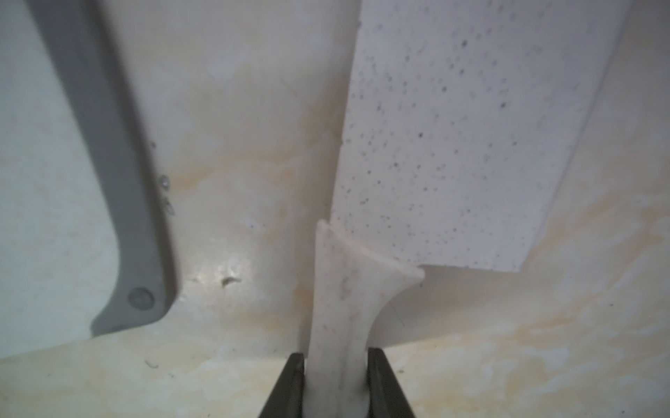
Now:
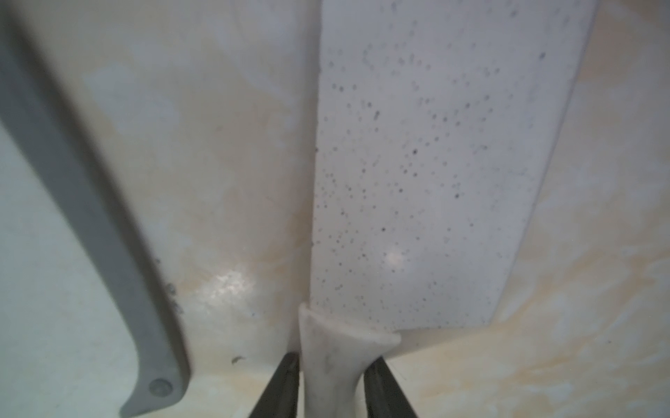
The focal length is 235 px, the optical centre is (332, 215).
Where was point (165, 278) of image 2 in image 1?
[159, 168]
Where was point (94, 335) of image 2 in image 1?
[72, 228]
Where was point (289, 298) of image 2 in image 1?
[292, 211]
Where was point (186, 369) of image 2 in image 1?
[171, 281]
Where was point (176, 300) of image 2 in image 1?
[168, 197]
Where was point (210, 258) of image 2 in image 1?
[211, 149]
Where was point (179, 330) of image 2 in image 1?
[169, 235]
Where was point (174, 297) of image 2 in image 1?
[166, 193]
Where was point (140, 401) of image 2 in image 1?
[116, 314]
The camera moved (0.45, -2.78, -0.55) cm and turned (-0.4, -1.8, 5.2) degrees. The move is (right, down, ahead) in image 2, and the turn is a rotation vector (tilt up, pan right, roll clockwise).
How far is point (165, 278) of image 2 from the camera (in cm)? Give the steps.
In image 1: (159, 168)
Lens distortion: small
With the camera's turn undone = (159, 168) rotated by (0.4, 1.8, -5.2) degrees = (166, 183)
Shift in y = 183 - 278 = -95 px
Pixels from centre = 183 - 215 = -32 px
Depth = (focal length × move down - pixels from centre × move ahead) / shift = (235 × (-2.78) - (-32) × (-0.55)) / (-95) = (-653.3 - 17.6) / (-95) = -670.9 / (-95) = 7.1 cm
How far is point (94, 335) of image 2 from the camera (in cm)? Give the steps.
In image 1: (72, 228)
Lens distortion: small, but non-square pixels can throw off triangulation
Estimated depth ≈ 7.9 cm
